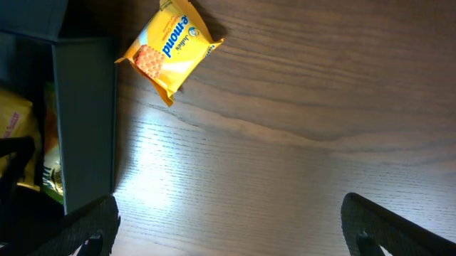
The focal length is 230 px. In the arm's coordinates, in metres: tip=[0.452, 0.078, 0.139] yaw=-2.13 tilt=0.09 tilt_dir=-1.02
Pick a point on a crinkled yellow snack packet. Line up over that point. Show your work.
Crinkled yellow snack packet: at (173, 43)
Where the gripper would land: (220, 112)
Offset right in the image ≈ -0.038 m
Offset up in the image ≈ 0.066 m
Image right, in the arm's axes = (cos(yaw), sin(yaw)) = (cos(-2.13), sin(-2.13)) = (-0.531, -0.848)
Image up, in the arm's axes = (-sin(yaw), cos(yaw)) = (0.848, -0.531)
Move = offset right × image right + offset up × image up = -0.038 × (-0.531, -0.848) + 0.066 × (0.848, -0.531) = (0.076, -0.003) m
Goal = tip + move = (0.452, 0.078) + (0.076, -0.003) = (0.528, 0.075) m
Distance to move = √(0.076² + (-0.003)²) = 0.076 m
Lined up to begin with (within 0.02 m)? 0.076 ≥ 0.02, so no
